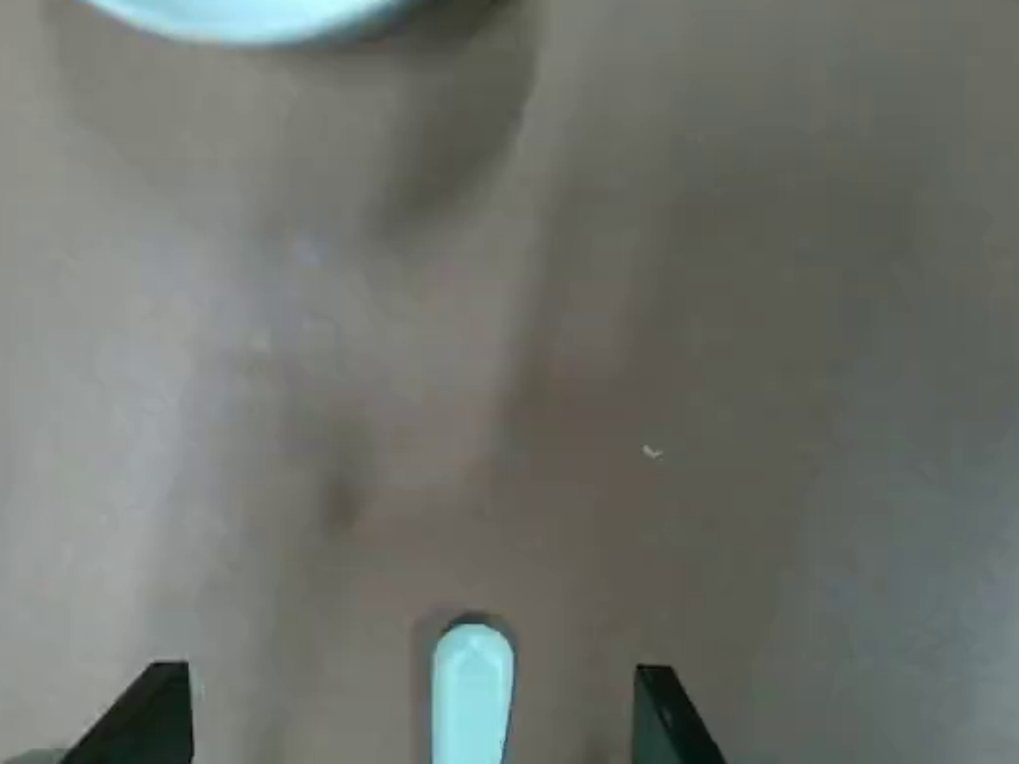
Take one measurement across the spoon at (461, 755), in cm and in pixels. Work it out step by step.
True span ≈ 2.0 cm
Edges: (430, 755), (502, 755)
Span in pixels = 502 - 430 = 72 px
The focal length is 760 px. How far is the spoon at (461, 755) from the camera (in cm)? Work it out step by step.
Distance = focal length · true span / span in pixels = 760 · 2.0 / 72 = 21.1 cm
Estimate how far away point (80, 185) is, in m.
0.185
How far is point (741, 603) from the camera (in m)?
0.205
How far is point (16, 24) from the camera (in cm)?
17.8
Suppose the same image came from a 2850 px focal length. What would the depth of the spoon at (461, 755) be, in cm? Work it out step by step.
Distance = focal length · true span / span in pixels = 2850 · 2.0 / 72 = 79.2 cm
